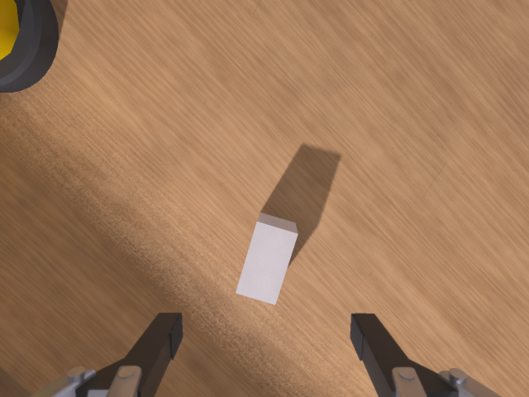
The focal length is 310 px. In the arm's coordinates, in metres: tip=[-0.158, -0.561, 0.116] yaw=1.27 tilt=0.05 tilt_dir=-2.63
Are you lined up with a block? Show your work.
Block: at (267, 258)
Spot straight below the gripper: (271, 260)
Gap right in the image ≈ -0.003 m
Gap up in the image ≈ 0.002 m
Image right, in the arm's axes = (cos(yaw), sin(yaw)) = (cos(1.27), sin(1.27)) = (0.296, 0.955)
Image up, in the arm's axes = (-sin(yaw), cos(yaw)) = (-0.955, 0.296)
Move = gap right × image right + gap up × image up = -0.003 × (0.296, 0.955) + 0.002 × (-0.955, 0.296) = (-0.003, -0.002) m
New position = tip + move = (-0.158, -0.561) + (-0.003, -0.002) = (-0.161, -0.563) m
Length of the move = √((-0.003)² + (-0.002)²) = 0.004 m
Lined up (within 0.02 m)? 0.004 < 0.02, so yes
